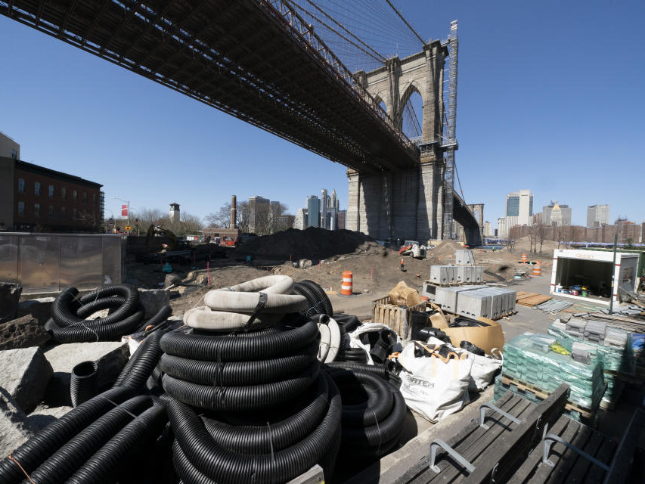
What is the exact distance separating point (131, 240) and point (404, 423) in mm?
36868

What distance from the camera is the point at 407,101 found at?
158 feet

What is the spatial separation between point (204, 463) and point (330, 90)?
27.8 metres

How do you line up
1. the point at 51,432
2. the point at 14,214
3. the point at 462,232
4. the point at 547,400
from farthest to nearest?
the point at 462,232
the point at 14,214
the point at 547,400
the point at 51,432

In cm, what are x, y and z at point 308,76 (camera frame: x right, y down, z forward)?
(-124, -1408, 2302)

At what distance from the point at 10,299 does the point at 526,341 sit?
384 inches

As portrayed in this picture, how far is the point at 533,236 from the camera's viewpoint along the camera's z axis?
57.4 meters

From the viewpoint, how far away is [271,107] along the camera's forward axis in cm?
2927

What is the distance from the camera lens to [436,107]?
4025 centimetres

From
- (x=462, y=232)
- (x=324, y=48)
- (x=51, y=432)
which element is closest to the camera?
(x=51, y=432)

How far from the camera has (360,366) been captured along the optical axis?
444 centimetres

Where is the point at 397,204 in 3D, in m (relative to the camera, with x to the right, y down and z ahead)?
(11.98, -5.96, 43.42)

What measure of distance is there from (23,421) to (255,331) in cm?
216

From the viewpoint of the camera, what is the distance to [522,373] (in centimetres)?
404

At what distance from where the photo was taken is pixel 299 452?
2250mm

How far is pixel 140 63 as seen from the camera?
807 inches

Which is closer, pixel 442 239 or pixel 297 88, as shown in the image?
pixel 297 88

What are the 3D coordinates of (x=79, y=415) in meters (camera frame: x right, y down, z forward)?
(-2.16, 1.54, 2.36)

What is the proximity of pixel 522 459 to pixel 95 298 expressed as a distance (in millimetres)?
8316

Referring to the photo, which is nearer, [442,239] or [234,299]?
[234,299]

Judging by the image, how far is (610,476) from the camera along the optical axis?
2191 millimetres

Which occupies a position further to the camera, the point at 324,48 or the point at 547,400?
the point at 324,48

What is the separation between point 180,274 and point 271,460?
15.7 m
